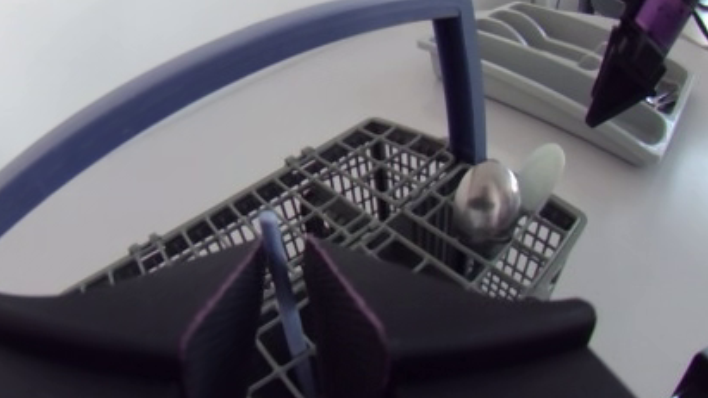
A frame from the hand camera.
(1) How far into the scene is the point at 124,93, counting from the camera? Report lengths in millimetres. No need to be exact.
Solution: The camera is 78 mm from the point at 124,93.
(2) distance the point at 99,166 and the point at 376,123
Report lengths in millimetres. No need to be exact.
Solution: 466 mm or so.
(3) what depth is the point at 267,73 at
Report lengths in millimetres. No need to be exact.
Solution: It's 649 mm away.
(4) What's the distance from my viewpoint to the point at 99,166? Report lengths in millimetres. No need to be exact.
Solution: I'd estimate 492 mm.
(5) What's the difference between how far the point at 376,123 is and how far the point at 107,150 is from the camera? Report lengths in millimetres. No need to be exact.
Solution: The point at 376,123 is farther by 162 mm.
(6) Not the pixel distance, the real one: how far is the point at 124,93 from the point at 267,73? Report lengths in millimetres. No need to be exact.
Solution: My estimate is 611 mm.
